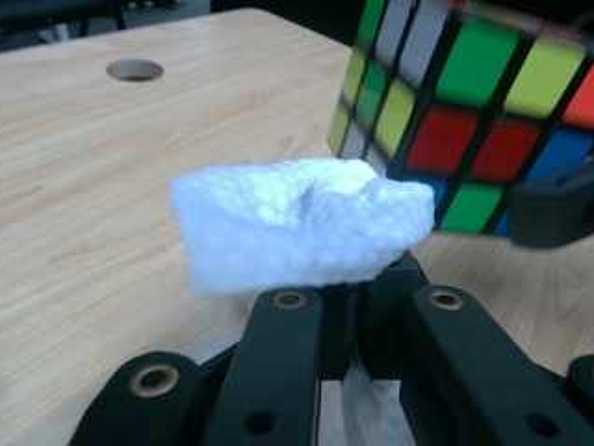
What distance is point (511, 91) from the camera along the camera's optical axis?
0.304ft

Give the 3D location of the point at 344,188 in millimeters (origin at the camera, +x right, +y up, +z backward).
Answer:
(11, 8, -92)

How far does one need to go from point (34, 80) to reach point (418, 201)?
36.3 centimetres

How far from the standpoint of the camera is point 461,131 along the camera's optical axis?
0.321 ft

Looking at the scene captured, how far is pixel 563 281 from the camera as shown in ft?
0.820

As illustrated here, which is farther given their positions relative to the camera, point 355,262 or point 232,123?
point 232,123

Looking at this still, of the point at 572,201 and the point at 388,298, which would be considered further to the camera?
the point at 572,201

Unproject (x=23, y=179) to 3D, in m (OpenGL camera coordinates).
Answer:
(-0.167, 0.027, -0.248)

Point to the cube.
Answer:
(479, 101)

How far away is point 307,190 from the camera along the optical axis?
97mm

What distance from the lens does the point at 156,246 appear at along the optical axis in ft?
0.739

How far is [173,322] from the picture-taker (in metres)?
0.193

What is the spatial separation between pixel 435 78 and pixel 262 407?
3.04 inches

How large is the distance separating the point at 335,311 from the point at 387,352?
0.042 ft

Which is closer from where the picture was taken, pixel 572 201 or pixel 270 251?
pixel 270 251

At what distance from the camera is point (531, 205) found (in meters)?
0.107

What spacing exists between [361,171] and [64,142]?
259mm

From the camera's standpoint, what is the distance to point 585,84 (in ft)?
0.304

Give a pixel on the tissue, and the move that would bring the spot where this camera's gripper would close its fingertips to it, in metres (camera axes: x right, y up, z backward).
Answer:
(303, 220), offset (-0.011, 0.008, 0.021)
